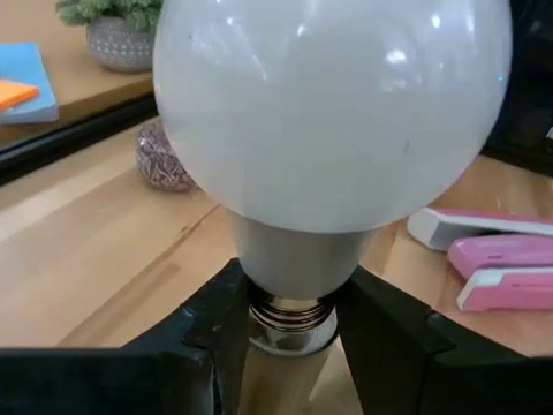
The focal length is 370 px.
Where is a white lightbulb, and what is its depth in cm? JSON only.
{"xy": [330, 98], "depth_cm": 5.3}
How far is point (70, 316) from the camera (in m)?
0.20
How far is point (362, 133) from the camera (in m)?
0.06
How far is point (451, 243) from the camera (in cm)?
27.6
